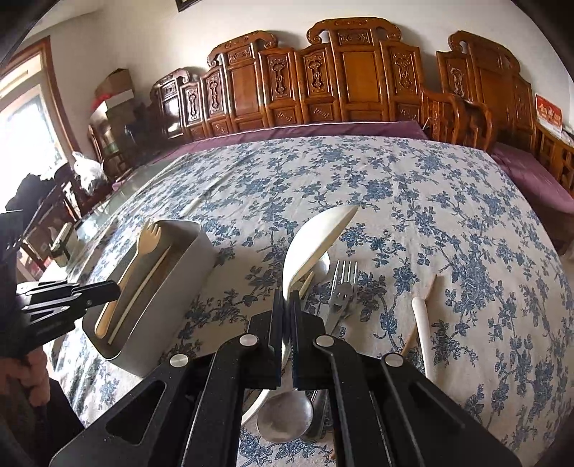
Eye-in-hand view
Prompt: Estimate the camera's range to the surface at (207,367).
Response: 7.0 cm

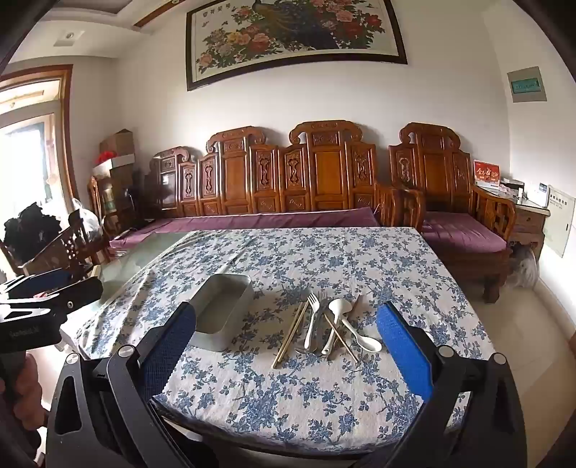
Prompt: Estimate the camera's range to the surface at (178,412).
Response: 27.1 cm

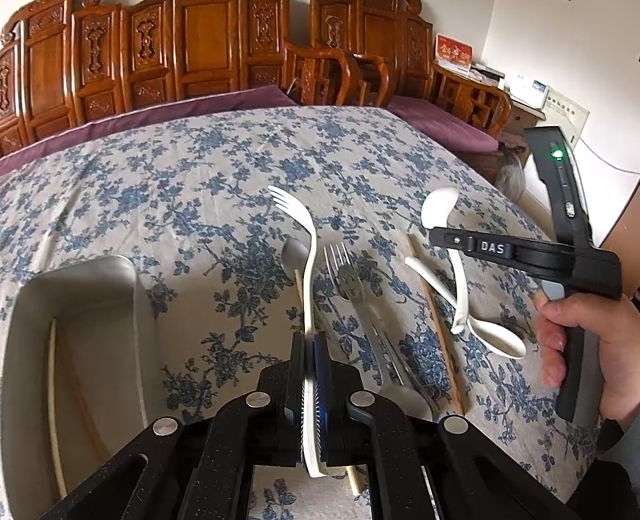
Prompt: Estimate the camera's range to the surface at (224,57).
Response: 95.7 cm

